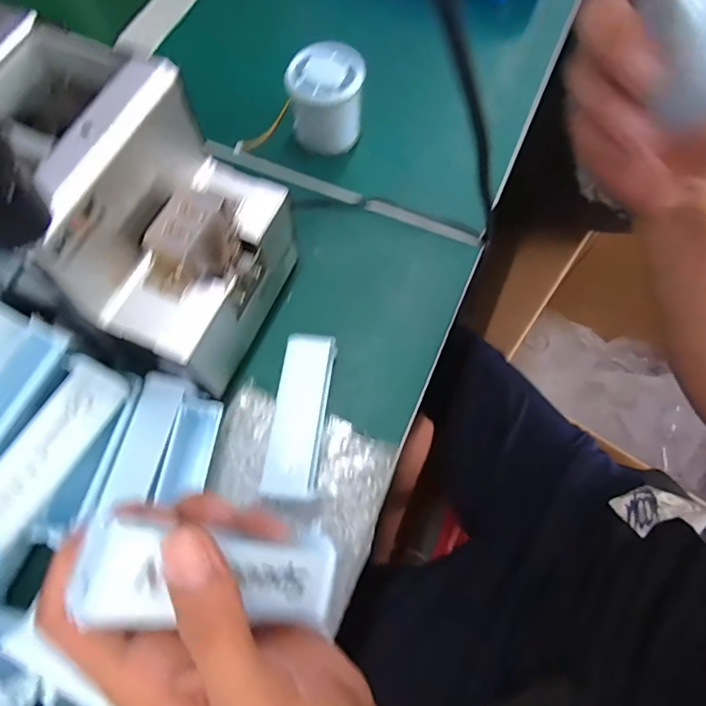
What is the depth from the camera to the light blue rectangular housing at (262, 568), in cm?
19.1
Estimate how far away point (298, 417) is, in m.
0.29
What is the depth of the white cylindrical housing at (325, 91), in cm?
38.4
